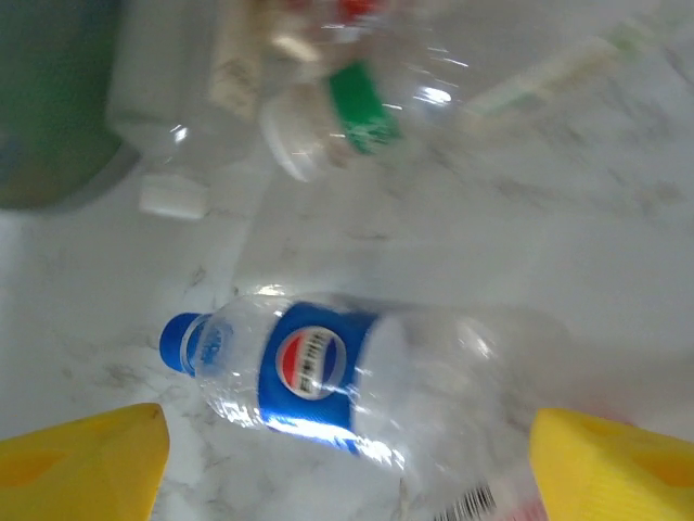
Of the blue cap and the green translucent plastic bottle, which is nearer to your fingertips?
blue cap
